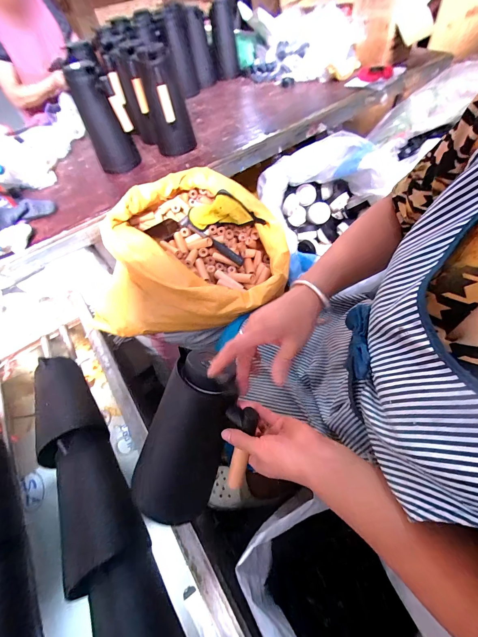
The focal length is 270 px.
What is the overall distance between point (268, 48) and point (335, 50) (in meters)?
0.26

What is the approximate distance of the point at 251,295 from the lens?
600mm

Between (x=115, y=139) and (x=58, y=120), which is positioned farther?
(x=58, y=120)

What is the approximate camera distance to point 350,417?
370 millimetres

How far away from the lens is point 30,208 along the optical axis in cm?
75.9

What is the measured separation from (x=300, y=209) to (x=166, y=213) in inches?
17.76

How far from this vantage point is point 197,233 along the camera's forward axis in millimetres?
742

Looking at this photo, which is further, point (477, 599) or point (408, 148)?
point (408, 148)

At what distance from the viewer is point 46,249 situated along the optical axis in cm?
69.9

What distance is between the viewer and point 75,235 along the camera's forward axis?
71.3 centimetres

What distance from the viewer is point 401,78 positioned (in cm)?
98.3

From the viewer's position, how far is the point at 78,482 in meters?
0.53

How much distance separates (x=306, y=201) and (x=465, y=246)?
80.8 centimetres

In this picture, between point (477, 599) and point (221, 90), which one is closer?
point (477, 599)

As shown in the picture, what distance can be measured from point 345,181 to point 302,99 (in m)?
0.35

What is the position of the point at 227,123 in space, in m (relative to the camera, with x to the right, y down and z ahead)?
(-0.039, -0.683, 0.950)

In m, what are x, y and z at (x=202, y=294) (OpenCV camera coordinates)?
(-0.077, -0.051, 0.579)

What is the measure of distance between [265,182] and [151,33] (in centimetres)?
65.6

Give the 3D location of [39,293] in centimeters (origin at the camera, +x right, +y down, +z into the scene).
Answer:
(-55.6, -7.1, 75.8)

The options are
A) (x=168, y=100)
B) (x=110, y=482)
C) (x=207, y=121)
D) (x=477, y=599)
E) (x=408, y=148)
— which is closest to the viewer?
(x=477, y=599)

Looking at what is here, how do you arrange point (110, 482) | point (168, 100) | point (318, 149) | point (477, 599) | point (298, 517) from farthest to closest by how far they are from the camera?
point (318, 149) > point (168, 100) > point (110, 482) > point (298, 517) > point (477, 599)

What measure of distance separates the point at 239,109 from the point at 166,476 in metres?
1.15

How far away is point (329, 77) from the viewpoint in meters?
1.01
